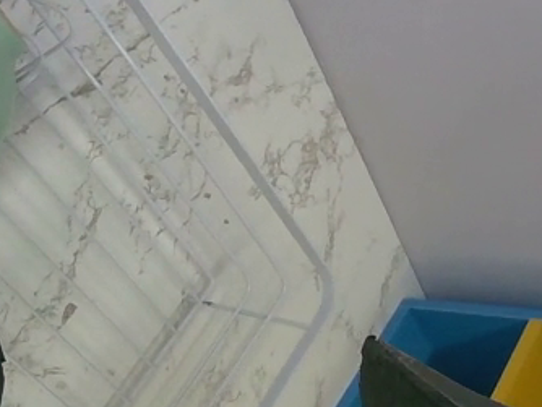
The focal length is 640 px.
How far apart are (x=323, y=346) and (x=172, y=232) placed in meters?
0.199

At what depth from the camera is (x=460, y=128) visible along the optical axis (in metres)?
0.549

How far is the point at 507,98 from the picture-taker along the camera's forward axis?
509 mm

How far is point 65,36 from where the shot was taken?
0.411 meters

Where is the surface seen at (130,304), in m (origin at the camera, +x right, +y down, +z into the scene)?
(-0.099, 0.071, 0.437)

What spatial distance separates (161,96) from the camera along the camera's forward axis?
18.26 inches

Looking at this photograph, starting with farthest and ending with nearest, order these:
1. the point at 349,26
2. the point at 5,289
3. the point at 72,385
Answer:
the point at 349,26
the point at 72,385
the point at 5,289

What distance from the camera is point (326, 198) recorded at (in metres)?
0.589

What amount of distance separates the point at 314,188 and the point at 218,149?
4.48 inches

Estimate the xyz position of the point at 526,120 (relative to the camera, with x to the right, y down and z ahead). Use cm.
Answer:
(18.9, -6.0, 51.1)

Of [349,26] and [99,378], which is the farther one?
[349,26]

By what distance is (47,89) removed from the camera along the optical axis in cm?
40.0

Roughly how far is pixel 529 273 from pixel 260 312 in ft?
0.826

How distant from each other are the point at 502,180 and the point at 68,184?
0.353 metres

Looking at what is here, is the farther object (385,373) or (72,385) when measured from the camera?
(72,385)

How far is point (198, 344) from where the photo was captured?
1.569ft

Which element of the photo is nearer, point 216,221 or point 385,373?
point 385,373

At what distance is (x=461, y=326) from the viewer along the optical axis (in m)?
0.628

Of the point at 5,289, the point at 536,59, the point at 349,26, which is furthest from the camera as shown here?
the point at 349,26

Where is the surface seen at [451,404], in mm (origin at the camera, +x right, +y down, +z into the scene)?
(29, 32, 103)

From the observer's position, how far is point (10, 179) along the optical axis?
37.9 cm

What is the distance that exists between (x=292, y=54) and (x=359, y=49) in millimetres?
55

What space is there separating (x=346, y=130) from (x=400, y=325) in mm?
200
